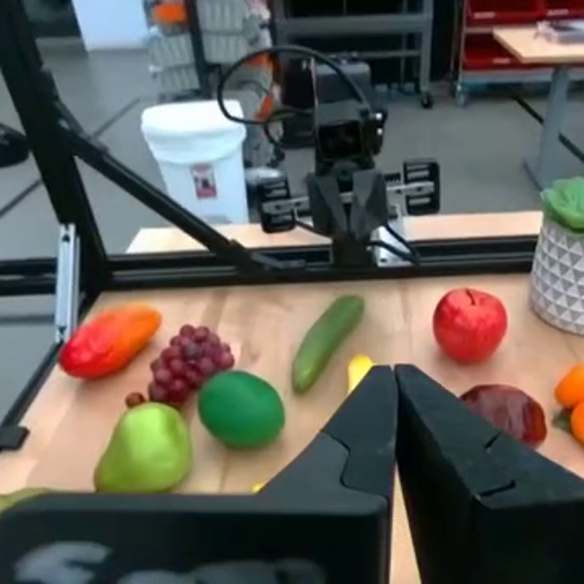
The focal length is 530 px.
open gripper how much for the fruit at [469, 318]? Tell me briefly. -> Roughly 76 millimetres.
distance camera the pear at [148, 455]
Answer in a sentence. -> I'd estimate 436 millimetres.
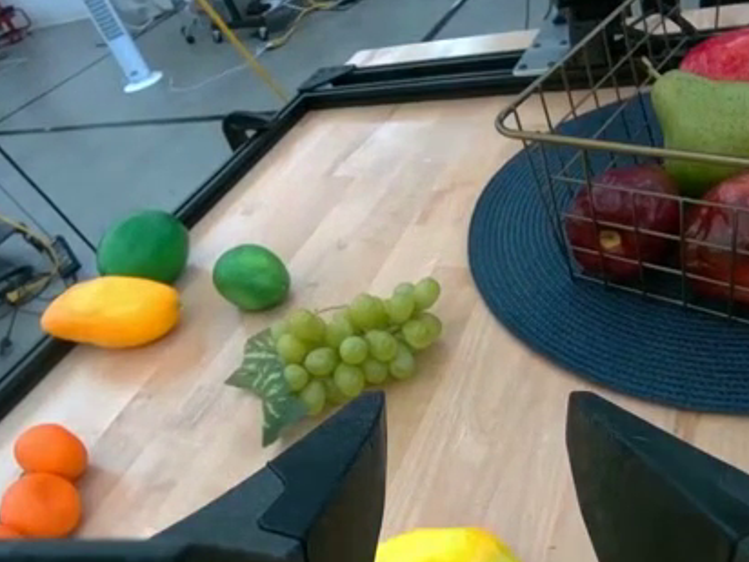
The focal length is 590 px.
open gripper how much for the yellow mango-like fruit at [115, 313]? Tell me briefly. -> Roughly 56 millimetres.
distance camera the lime at [253, 279]
Answer in a sentence. -> I'd estimate 455 millimetres.
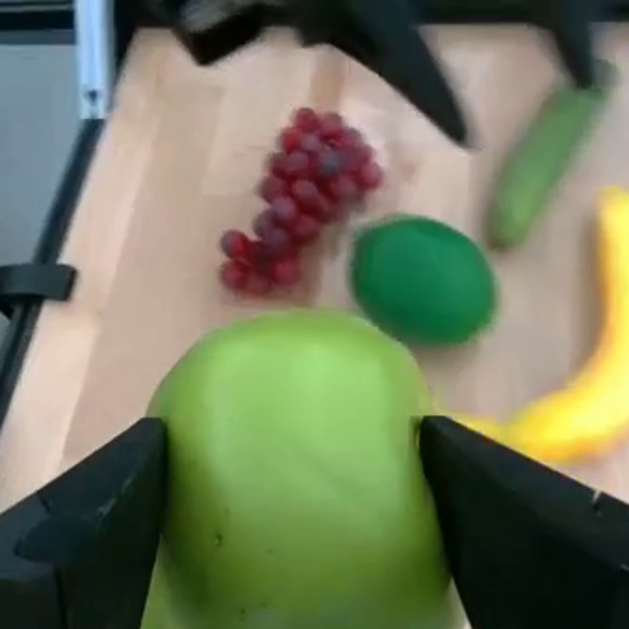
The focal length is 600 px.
open gripper how much for the green lime-like fruit at [422, 275]? Tell me briefly. -> Roughly 75 millimetres.
distance camera the green lime-like fruit at [422, 275]
Answer in a sentence. -> I'd estimate 313 millimetres.
